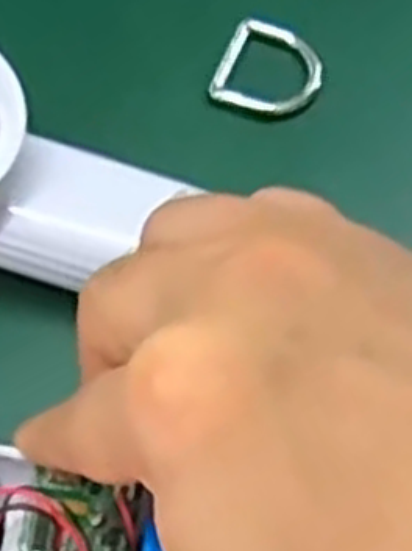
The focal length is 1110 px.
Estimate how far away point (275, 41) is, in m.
0.35
